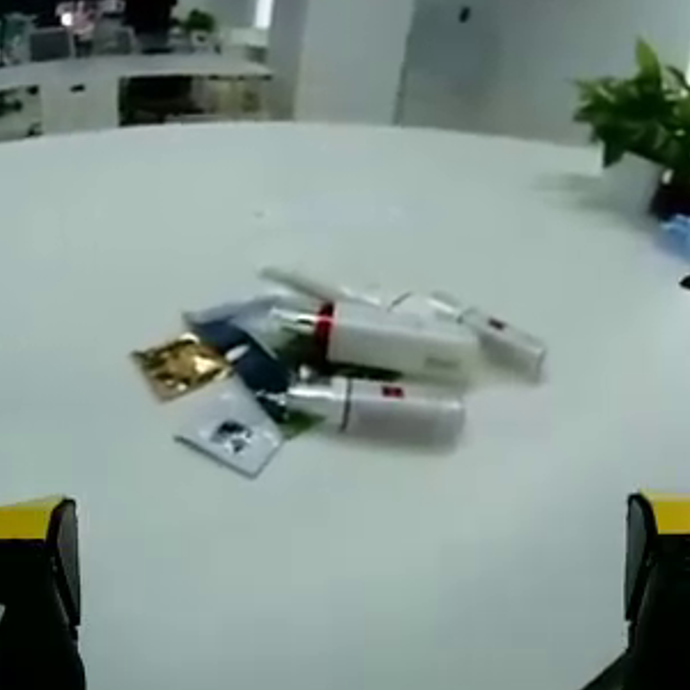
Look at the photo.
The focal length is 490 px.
Operator: A speaker who always confuses left and right asks for 'the right one' of the smaller white bottle at column 349, row 333 and the potted plant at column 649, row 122 in this picture. Which do they actually want, the potted plant or the smaller white bottle at column 349, row 333? Return JSON.
Robot: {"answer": "the smaller white bottle"}
Operator: If your gaze crosses the photo side to side and lands on the smaller white bottle at column 349, row 333 later than the potted plant, which edge is it heading toward, right or left? Return JSON.
Robot: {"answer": "left"}
Operator: With y measured upward from the image's bottom edge, is the y of the smaller white bottle at column 349, row 333 less than the y of the potted plant? Return JSON.
Robot: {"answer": "yes"}
Operator: In the OpenGL convention, where the camera looks down the negative z axis, which object has the more negative z value, the potted plant or the smaller white bottle at column 349, row 333? Return JSON.
Robot: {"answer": "the potted plant"}
Operator: With only the camera's flash as light, would the potted plant receive less flash light than the smaller white bottle at column 349, row 333? Return JSON.
Robot: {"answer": "yes"}
Operator: Sweeping upward from the bottom border of the picture, would the potted plant be reached before the smaller white bottle at column 349, row 333? Return JSON.
Robot: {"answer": "no"}
